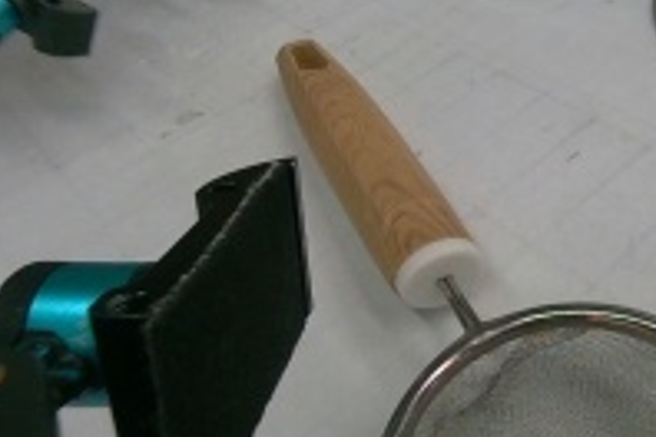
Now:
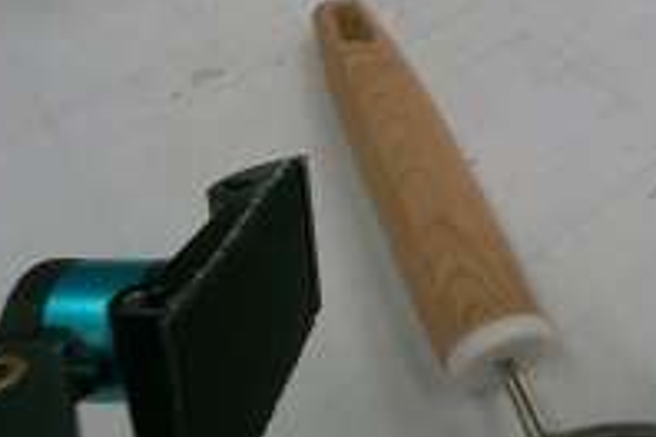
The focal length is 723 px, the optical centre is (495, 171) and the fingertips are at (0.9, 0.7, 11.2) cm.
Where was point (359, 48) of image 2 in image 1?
[315, 73]
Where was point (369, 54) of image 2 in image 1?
[323, 76]
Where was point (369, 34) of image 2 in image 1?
[323, 63]
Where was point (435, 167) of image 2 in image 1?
[379, 145]
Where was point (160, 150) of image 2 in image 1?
[153, 177]
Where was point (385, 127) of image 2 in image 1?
[338, 124]
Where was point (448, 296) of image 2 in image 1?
[393, 233]
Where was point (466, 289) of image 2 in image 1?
[407, 225]
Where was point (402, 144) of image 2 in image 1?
[352, 133]
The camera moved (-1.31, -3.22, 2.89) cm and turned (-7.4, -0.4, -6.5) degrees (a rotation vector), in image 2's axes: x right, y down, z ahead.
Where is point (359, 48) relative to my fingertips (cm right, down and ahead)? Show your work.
In image 1: (315, 73)
Lens distortion: small
With the camera's turn undone = (315, 73) rotated by (7.4, 0.4, 6.5) degrees = (333, -44)
Disparity in y = -44 - 48 = -92 px
Pixels from centre = -44 - 171 = -215 px
Depth = (focal length · move down - pixels from centre · move ahead) / disparity = (723 · (-3.22) - (-215) · 2.89) / (-92) = (-2328.06 - (-621.35)) / (-92) = -1706.71 / (-92) = 18.6 cm
Right of the camera = (x - centre x) · depth / focal length = (359 - 495) · 18.6 / 723 = -3.5 cm
Down from the camera = (y - centre y) · depth / focal length = (48 - 171) · 18.6 / 723 = -3.2 cm
From the fingertips = (right, down, depth) - fingertips = (-3.5, -3.2, 18.6) - (0.9, 0.7, 11.2) = (-4.4, -3.9, 7.4) cm
Is that point where the fingertips would close? no
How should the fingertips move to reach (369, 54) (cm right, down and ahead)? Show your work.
In image 1: (323, 76)
Lens distortion: small
With the camera's turn undone = (323, 76) rotated by (7.4, 0.4, 6.5) degrees = (341, -40)
Disparity in y = -40 - 54 = -94 px
Pixels from centre = -40 - 171 = -211 px
Depth = (focal length · move down - pixels from centre · move ahead) / disparity = (723 · (-3.22) - (-211) · 2.89) / (-94) = (-2328.06 - (-609.79)) / (-94) = -1718.27 / (-94) = 18.3 cm
Right of the camera = (x - centre x) · depth / focal length = (369 - 495) · 18.3 / 723 = -3.2 cm
Down from the camera = (y - centre y) · depth / focal length = (54 - 171) · 18.3 / 723 = -3.0 cm
From the fingertips = (right, down, depth) - fingertips = (-3.2, -3.0, 18.3) - (0.9, 0.7, 11.2) = (-4.1, -3.7, 7.1) cm
Is that point where the fingertips would close? no
